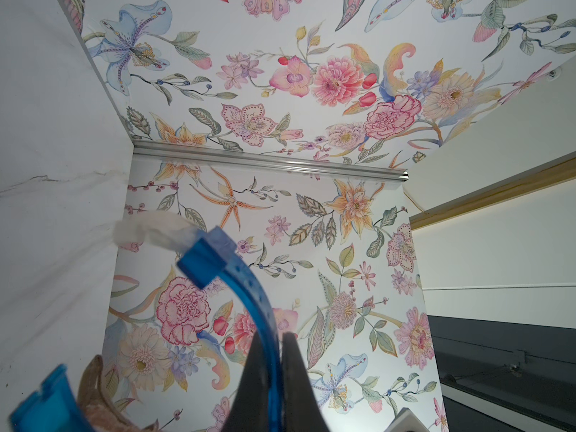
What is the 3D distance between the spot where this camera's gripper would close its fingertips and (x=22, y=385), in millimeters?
401

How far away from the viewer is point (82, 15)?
0.376 meters

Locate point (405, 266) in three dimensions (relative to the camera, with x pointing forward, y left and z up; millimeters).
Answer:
(876, -419, -169)

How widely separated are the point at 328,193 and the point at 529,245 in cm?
144.2

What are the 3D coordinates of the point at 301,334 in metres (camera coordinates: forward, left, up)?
(0.707, -0.037, -0.320)

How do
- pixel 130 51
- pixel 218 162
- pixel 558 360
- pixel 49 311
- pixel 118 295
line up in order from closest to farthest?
pixel 49 311 → pixel 130 51 → pixel 118 295 → pixel 218 162 → pixel 558 360

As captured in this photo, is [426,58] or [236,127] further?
[236,127]

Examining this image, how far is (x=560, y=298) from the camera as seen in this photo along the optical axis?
1361 millimetres

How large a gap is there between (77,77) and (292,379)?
499mm

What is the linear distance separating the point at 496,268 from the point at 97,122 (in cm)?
218.3

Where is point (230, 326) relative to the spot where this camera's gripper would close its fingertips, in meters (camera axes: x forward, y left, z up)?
(0.560, 0.153, -0.230)

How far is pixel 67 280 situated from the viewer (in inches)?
14.58

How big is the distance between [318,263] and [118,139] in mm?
614

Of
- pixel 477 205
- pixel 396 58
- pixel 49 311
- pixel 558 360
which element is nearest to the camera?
pixel 49 311

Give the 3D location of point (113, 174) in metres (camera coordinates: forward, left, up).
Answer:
(0.511, 0.375, 0.084)

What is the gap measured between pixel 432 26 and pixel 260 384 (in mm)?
592

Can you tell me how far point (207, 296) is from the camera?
2.162 feet

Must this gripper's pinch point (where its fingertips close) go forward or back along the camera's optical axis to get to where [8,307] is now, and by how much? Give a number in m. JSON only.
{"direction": "forward", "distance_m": 0.167}

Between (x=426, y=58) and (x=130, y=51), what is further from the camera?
(x=426, y=58)

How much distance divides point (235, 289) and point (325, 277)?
29.27 inches

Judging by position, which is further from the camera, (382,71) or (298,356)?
(382,71)

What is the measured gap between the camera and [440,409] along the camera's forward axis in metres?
0.768

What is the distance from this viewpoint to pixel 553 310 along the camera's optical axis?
139.8 cm

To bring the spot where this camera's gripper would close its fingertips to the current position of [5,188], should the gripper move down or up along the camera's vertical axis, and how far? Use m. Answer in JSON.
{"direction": "up", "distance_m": 0.076}

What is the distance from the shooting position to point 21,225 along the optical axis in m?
0.274

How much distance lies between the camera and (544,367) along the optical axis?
6.555 ft

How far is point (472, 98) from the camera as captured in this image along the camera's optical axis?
0.614 m
